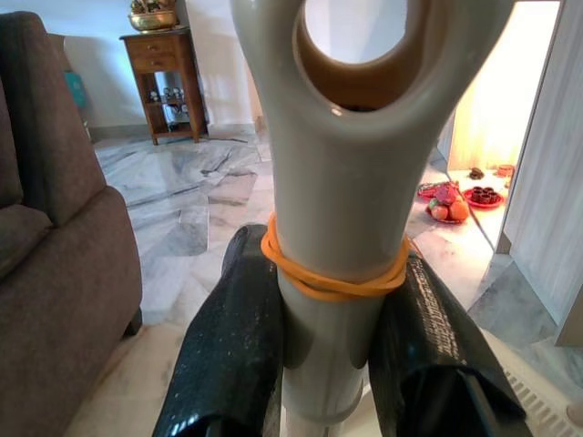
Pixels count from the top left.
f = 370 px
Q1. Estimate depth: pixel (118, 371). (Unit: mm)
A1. 983 millimetres.

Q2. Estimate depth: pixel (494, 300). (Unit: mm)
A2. 1076 millimetres.

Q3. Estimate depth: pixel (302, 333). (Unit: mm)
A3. 70 millimetres.

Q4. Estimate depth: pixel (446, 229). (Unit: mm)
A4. 1398 millimetres.

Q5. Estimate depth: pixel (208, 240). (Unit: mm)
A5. 1493 millimetres.

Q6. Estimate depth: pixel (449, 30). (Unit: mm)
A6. 62 millimetres.

